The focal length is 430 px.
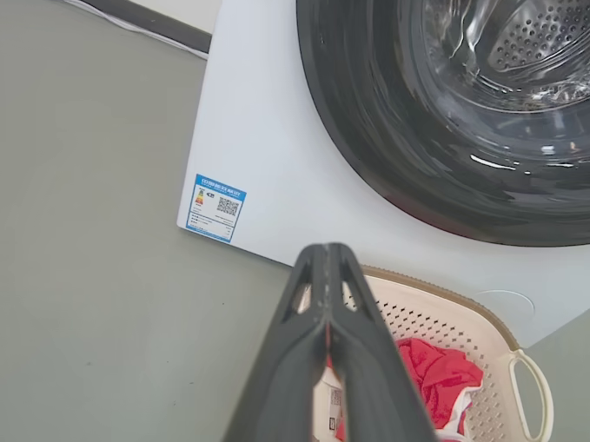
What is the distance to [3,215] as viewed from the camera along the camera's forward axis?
0.597 meters

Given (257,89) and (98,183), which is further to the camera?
(98,183)

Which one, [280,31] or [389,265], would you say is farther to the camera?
[389,265]

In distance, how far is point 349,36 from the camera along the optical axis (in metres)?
0.405

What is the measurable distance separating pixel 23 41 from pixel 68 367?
26.05 inches

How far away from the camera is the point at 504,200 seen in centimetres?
48.9

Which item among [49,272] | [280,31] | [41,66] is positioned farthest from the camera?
[41,66]

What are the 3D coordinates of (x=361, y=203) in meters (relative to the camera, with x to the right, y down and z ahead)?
(0.085, -0.023, 0.554)

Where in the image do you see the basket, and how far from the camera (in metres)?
(446, 319), 0.592 metres

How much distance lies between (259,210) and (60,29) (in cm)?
64.7

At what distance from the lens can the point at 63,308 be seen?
1.779 ft

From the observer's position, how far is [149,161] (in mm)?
749

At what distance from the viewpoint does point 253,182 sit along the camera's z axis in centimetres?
56.0

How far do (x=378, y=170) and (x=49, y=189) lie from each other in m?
0.478

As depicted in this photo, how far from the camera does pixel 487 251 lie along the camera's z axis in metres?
0.573

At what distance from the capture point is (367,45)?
416 mm

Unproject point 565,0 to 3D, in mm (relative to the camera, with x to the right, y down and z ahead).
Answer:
(266, -219, 400)

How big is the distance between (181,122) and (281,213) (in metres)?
0.366
